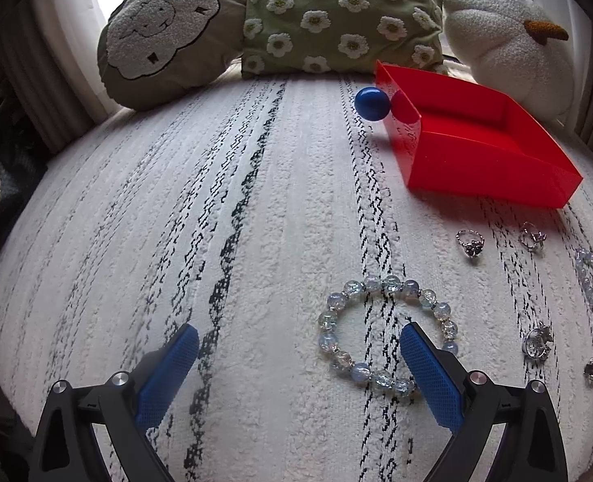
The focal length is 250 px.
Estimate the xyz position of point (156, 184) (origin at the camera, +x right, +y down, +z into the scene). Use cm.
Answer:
(-14.3, -6.0, 22.3)

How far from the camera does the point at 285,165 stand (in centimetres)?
20.9

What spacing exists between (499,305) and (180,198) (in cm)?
25.8

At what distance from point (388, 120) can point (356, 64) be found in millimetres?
194

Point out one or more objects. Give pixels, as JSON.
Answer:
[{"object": "pale bead bracelet", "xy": [383, 331]}]

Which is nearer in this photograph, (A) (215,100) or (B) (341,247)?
(B) (341,247)

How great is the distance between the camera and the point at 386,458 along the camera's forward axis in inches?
3.17

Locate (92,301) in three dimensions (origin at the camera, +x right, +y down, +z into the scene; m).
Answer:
(-0.166, 0.046, 0.149)

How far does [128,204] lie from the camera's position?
0.695 feet

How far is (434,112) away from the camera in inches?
10.02

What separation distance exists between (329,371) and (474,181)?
17.2 cm

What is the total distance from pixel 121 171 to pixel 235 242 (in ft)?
0.74

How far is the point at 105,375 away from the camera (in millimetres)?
114

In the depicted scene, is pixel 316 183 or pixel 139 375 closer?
pixel 139 375

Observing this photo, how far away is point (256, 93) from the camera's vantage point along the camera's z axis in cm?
33.2

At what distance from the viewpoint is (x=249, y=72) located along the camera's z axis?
0.37 metres

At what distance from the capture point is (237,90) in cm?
35.2
